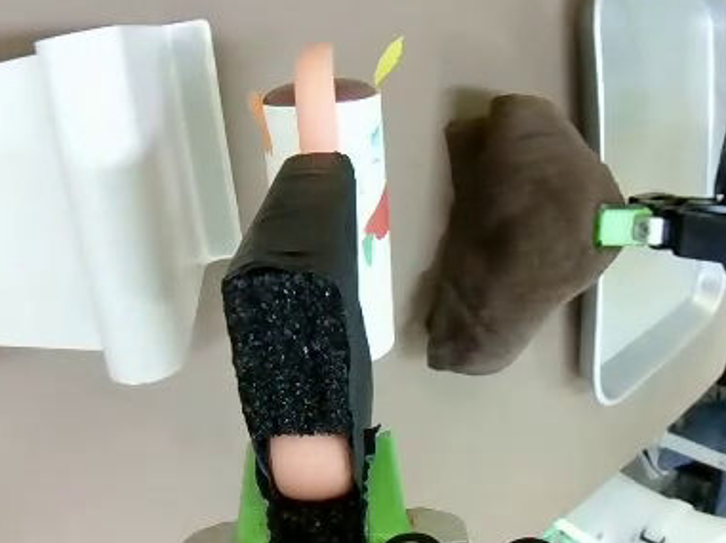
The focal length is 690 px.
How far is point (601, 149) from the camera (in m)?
0.48
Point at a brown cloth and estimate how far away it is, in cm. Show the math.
Position in the image: (530, 183)
Edge pixels: (515, 358), (542, 100)
Apparent span = √((542 - 515)² + (358 - 100)²) = 259 px
Physical span ≈ 15.6 cm
Depth = focal length · physical span / apparent span = 690 · 15.6 / 259 = 41.6 cm
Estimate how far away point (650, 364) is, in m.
0.61
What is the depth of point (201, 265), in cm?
23.6
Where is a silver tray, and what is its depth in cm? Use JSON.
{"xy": [662, 31], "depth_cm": 53.9}
